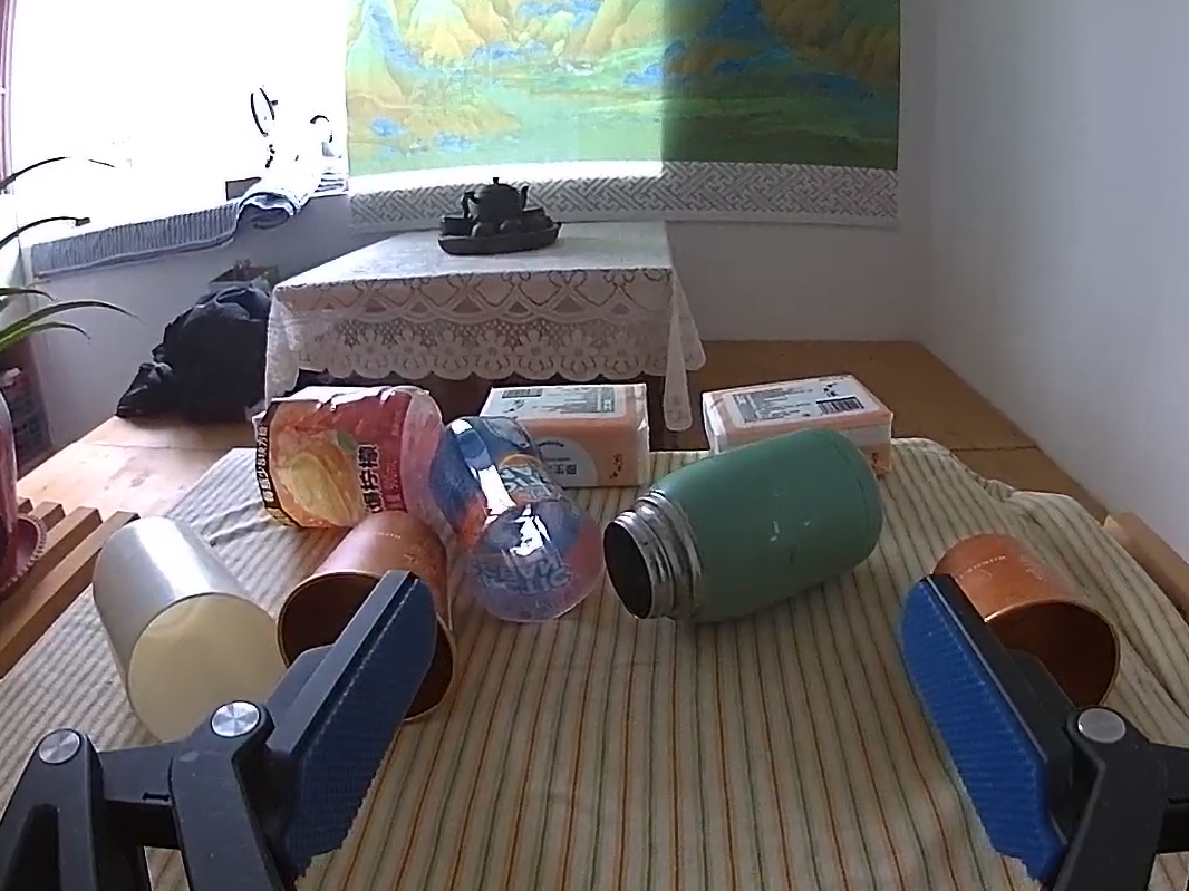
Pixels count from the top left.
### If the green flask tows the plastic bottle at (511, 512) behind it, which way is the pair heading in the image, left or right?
right

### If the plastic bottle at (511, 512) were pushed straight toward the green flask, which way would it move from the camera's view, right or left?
right

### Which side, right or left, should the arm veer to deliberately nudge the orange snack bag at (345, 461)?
left

